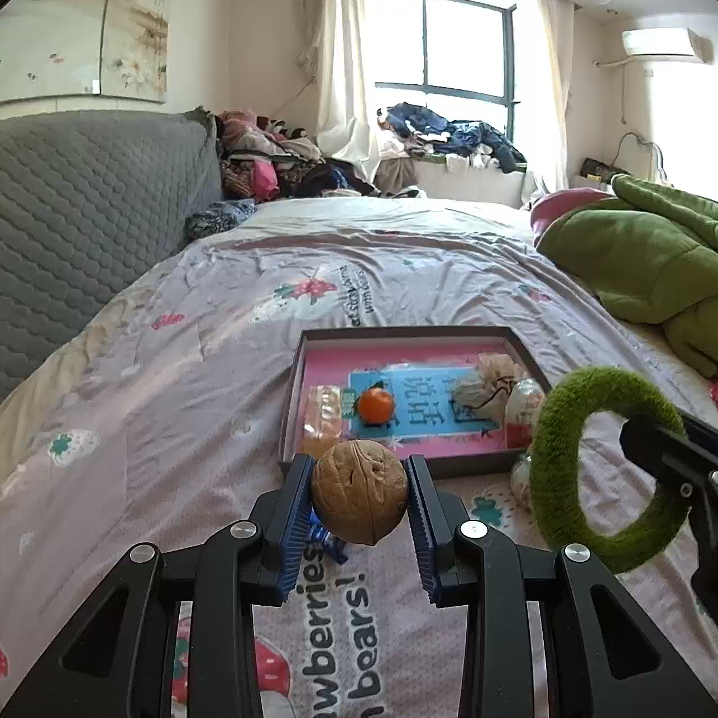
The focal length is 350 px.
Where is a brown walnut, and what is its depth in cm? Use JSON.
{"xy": [358, 493], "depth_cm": 9.7}
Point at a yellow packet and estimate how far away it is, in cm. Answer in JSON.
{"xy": [322, 417], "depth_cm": 34.2}
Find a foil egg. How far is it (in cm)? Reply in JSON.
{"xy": [523, 406], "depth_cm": 30.8}
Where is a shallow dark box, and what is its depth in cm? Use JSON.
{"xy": [406, 334], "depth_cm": 48.0}
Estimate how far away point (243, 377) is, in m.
0.432
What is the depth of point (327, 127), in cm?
197.6
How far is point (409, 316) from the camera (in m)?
0.557
